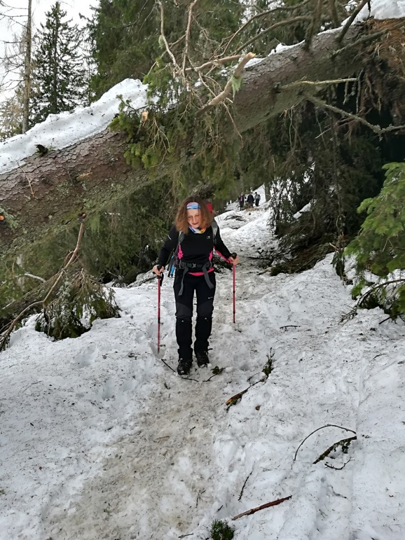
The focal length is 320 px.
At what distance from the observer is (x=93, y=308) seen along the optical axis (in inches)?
207

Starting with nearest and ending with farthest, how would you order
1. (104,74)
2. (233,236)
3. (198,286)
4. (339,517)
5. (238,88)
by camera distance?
(339,517) < (238,88) < (198,286) < (104,74) < (233,236)

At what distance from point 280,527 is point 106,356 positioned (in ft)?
9.92

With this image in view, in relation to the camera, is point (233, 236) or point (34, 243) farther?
point (233, 236)

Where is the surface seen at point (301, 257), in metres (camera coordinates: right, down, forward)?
(2.43, -0.30, 7.74)

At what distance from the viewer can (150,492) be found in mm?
2648

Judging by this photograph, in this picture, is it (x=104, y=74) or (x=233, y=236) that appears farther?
(x=233, y=236)

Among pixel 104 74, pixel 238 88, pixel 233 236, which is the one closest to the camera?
pixel 238 88

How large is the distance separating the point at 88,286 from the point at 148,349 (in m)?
1.44

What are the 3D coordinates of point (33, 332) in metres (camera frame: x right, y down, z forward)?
(-2.65, 0.98, 4.95)

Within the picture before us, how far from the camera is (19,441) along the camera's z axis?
119 inches

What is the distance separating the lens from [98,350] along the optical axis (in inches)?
177

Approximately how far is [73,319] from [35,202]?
2.54 meters

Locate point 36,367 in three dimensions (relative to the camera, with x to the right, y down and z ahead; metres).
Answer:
(-2.16, 1.27, 4.10)

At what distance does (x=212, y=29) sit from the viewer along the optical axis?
257 inches

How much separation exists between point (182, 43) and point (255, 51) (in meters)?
1.60

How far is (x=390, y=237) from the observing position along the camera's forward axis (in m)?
2.75

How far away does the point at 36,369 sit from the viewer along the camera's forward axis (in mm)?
4059

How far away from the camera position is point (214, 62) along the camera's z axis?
3.38 meters

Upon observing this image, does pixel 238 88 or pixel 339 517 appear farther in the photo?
pixel 238 88

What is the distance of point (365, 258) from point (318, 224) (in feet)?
17.1

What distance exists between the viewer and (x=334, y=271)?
611 cm

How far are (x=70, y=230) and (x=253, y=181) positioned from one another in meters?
4.50
